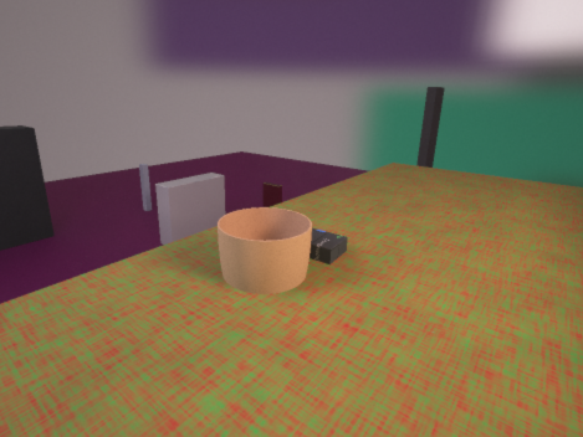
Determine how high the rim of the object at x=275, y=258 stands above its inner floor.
0.063 meters.
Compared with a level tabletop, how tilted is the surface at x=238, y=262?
87°.
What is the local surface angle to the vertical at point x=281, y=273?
5°.
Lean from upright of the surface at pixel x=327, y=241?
89°.
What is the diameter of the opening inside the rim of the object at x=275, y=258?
0.118 meters.
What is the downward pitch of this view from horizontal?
20°.
